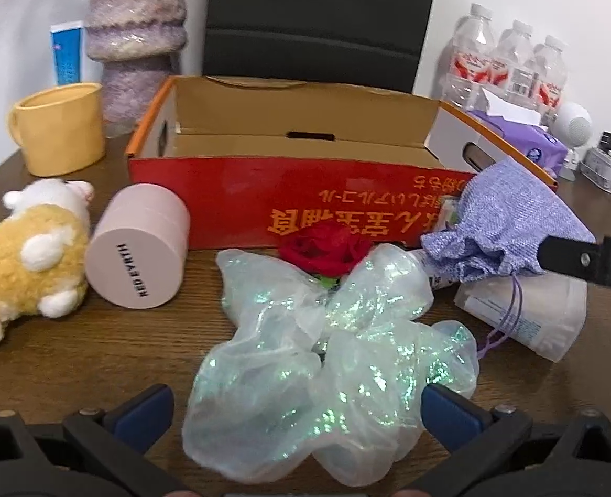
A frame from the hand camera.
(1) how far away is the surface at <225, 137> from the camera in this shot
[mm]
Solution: The surface at <225, 137> sits about 424 millimetres away.
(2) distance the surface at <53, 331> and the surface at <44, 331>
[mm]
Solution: approx 6 millimetres
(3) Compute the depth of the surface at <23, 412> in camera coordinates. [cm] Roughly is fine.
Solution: The depth is 14 centimetres.
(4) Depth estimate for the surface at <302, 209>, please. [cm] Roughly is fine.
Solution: I'd estimate 25 centimetres.
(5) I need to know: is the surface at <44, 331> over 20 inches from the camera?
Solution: no
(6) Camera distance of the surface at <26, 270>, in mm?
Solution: The camera is 161 millimetres from the surface at <26, 270>.
